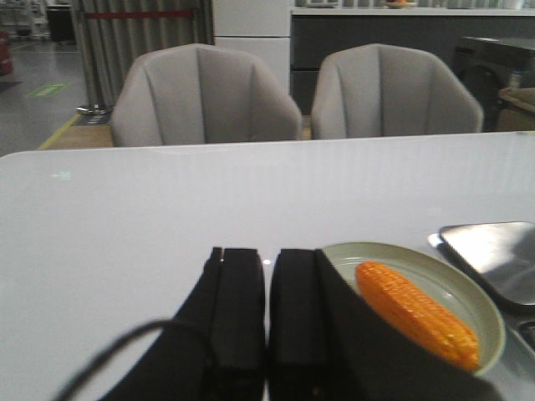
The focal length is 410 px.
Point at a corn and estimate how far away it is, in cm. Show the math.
Location: (415, 310)
Endpoints: (355, 269), (477, 361)
Apparent size = √((477 - 355)² + (361 - 269)²) = 153 px
Actual size ≈ 13.2 cm
Distance from the camera = focal length × actual size / apparent size = 410 × 13.2 / 153 = 35.4 cm
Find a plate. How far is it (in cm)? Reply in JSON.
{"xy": [476, 312], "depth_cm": 39.1}
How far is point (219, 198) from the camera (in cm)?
66.0
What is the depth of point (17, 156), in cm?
82.1
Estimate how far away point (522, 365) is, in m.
0.353
